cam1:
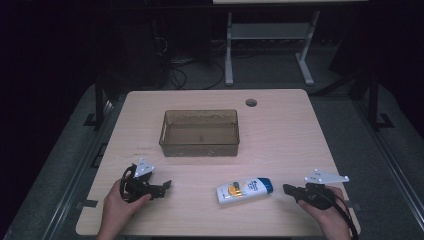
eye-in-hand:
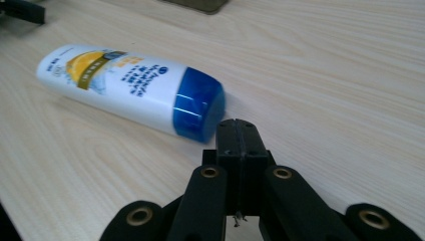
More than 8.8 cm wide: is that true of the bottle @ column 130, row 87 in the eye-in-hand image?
no
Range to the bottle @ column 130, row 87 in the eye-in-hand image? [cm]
about 15.6 cm
